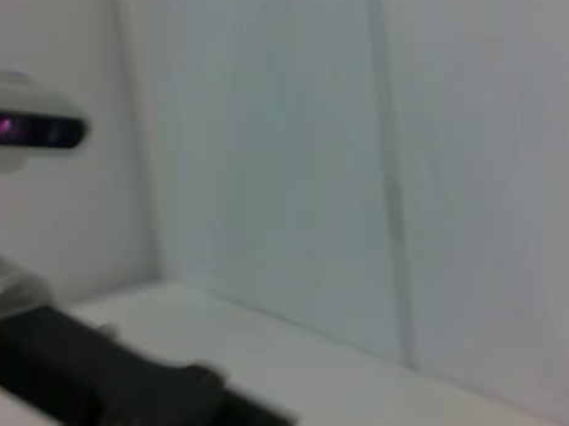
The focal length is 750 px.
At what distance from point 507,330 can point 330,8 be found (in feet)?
0.971

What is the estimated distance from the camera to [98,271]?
86.7 cm

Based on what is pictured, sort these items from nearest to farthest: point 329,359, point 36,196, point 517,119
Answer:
point 517,119 → point 329,359 → point 36,196

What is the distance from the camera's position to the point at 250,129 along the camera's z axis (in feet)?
2.409

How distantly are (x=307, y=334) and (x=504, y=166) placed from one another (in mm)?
261

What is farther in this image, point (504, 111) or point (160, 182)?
point (160, 182)

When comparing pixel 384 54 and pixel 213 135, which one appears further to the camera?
pixel 213 135

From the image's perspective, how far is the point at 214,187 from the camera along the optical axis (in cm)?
79.4

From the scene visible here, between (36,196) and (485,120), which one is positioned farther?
(36,196)

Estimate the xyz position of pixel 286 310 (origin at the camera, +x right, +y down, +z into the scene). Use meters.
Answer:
(0.002, 0.096, 0.738)

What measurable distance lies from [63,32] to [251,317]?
0.372 metres

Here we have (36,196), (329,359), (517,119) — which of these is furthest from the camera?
(36,196)

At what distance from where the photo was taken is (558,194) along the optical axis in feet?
1.688

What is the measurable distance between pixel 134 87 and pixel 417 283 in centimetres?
44.0

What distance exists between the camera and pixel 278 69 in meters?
0.690

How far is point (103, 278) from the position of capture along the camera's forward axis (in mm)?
869

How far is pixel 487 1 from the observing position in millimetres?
525

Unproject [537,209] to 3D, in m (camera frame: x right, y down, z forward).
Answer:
(0.176, -0.003, 0.527)

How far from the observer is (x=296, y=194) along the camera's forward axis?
69.7 cm

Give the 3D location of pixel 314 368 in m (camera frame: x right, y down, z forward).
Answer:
(0.026, 0.133, 0.638)

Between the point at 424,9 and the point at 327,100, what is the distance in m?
0.125

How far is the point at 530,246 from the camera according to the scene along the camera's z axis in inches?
21.13

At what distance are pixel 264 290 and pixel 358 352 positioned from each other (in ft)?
0.461
